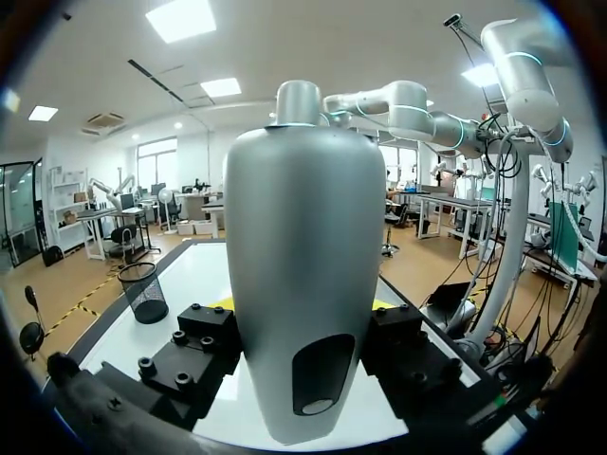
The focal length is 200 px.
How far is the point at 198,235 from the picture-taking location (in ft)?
11.45

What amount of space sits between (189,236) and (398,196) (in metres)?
4.42

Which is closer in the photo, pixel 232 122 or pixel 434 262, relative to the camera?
pixel 434 262

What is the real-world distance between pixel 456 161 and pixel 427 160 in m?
1.01

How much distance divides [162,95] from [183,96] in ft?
1.35

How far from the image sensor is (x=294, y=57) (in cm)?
195.7

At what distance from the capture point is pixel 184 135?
4.55 m

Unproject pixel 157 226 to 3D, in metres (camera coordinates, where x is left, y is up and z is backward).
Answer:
(3.776, -0.124, -4.249)

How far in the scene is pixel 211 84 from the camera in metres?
2.39

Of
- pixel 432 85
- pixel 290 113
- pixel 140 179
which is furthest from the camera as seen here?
pixel 140 179

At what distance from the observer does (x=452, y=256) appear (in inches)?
87.27

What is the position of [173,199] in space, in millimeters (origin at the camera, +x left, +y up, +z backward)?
(2899, 489, -3803)

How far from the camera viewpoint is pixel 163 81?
6.017 ft

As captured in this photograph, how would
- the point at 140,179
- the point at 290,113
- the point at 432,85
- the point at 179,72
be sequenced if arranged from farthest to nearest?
1. the point at 140,179
2. the point at 432,85
3. the point at 179,72
4. the point at 290,113

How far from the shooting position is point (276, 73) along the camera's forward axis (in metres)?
2.38

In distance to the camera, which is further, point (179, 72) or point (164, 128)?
point (164, 128)

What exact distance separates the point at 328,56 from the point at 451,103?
107.89 inches

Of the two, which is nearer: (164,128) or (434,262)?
(434,262)

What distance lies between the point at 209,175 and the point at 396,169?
4979 millimetres

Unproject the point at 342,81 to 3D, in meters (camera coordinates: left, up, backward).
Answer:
(-0.656, 2.290, -2.640)

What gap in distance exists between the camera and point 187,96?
259.7 centimetres

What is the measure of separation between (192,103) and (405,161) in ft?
17.17

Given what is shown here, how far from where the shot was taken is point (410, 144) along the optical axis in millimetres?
4637
